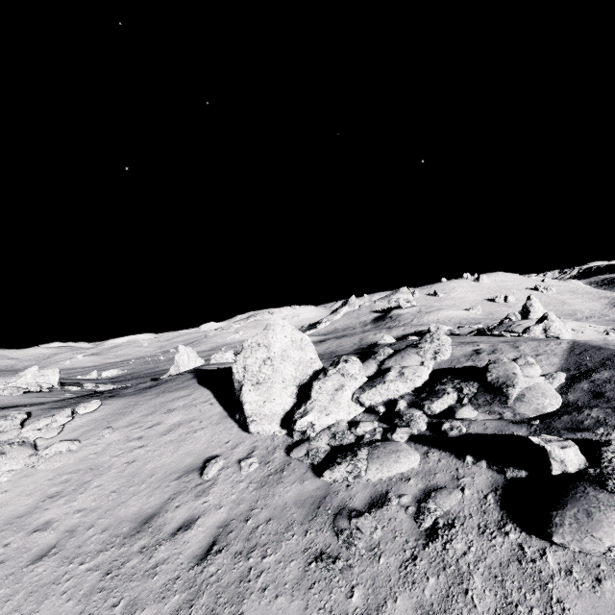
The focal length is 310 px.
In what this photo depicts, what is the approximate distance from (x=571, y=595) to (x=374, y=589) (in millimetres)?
2312

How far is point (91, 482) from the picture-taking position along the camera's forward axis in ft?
29.4

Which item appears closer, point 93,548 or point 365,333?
point 93,548

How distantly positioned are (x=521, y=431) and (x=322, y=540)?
14.2ft

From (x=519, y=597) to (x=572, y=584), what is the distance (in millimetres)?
626

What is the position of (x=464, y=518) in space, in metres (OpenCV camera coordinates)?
(2.44, 3.28, 4.79)

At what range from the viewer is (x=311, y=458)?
7.39m

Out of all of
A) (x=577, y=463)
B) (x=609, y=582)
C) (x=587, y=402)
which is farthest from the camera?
(x=587, y=402)

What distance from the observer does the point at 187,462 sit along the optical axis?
882 cm

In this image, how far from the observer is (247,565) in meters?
5.27

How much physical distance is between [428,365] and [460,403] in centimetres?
228

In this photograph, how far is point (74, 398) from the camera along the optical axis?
16562 mm

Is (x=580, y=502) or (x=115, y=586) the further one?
(x=115, y=586)

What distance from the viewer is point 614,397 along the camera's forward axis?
20.5 ft

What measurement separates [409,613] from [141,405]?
43.2ft

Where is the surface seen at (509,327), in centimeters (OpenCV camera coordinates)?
(1948, 190, 2961)

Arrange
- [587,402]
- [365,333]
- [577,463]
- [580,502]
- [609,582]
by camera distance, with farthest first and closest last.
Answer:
[365,333]
[587,402]
[577,463]
[580,502]
[609,582]

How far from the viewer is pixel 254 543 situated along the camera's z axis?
18.6ft

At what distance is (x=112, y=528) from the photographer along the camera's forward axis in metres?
7.06

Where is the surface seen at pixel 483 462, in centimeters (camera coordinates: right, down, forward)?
(321, 282, 559)

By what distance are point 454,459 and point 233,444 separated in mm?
6066

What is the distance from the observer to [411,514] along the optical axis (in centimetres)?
514

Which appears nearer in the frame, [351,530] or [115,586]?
[351,530]
